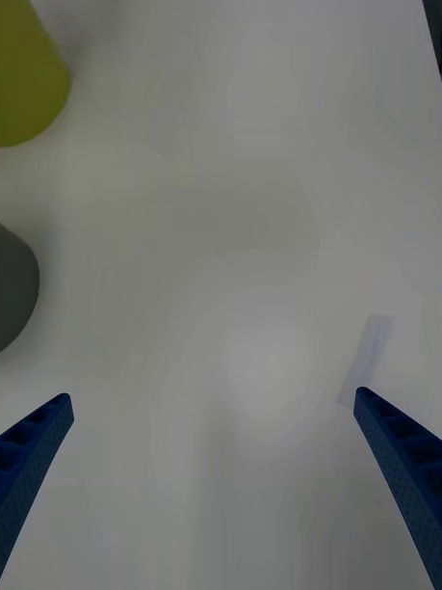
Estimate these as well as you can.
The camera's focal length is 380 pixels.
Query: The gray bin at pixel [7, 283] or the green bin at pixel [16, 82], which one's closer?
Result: The gray bin is closest.
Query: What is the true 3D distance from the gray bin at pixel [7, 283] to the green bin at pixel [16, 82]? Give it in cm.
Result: Around 23.7 cm, point to point.
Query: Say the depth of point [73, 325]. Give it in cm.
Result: It's roughly 39.3 cm from the lens.
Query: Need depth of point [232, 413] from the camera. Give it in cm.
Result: 33.5 cm.
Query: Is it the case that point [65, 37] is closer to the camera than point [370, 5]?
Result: No.
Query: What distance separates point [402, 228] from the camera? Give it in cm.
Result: The camera is 35.7 cm from point [402, 228].
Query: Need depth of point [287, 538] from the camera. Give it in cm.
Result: Depth: 29.1 cm.
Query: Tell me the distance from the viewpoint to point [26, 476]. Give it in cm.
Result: It's about 11.3 cm away.
